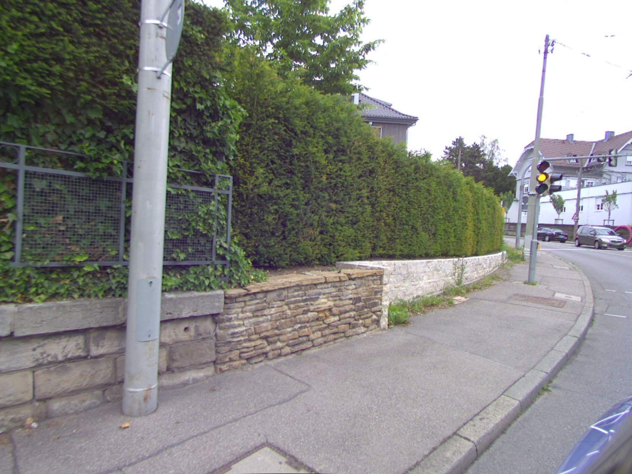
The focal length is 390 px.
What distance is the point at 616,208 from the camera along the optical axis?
4731 cm

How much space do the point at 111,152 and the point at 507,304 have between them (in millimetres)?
7340

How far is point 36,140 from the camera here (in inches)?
106

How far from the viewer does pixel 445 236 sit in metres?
9.77

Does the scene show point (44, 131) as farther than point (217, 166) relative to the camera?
No

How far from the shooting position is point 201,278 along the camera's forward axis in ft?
11.2

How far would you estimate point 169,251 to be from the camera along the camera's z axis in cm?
329

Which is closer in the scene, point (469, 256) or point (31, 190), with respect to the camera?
point (31, 190)

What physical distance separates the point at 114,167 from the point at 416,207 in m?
6.47

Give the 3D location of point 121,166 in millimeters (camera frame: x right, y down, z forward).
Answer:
(-1507, -524, 2927)

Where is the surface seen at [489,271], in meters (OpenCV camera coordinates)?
(5.39, 1.02, 12.64)

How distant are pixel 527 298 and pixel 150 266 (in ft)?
25.9

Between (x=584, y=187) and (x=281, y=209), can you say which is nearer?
(x=281, y=209)

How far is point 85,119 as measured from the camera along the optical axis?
2859 millimetres

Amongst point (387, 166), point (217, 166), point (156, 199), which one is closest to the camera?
point (156, 199)

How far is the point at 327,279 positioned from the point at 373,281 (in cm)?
98

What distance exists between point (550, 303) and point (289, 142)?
6248 mm

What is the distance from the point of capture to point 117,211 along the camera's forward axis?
3.00 metres

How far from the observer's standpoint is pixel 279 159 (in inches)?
195

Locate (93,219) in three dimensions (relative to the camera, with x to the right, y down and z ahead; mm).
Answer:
(-1735, -133, 2946)

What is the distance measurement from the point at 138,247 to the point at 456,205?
923 centimetres

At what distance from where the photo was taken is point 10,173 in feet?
8.43

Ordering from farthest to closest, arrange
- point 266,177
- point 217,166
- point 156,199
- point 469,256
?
1. point 469,256
2. point 266,177
3. point 217,166
4. point 156,199
